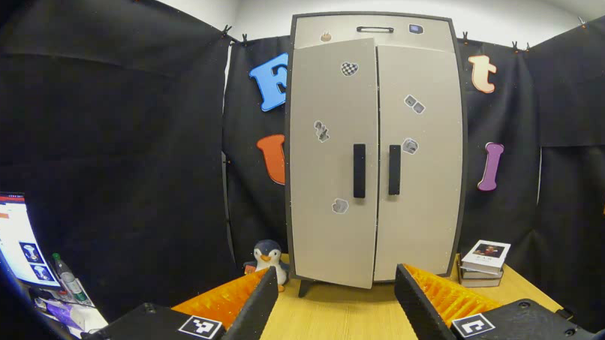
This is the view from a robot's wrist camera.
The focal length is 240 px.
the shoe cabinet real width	37.4cm
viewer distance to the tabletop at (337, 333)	45.1cm
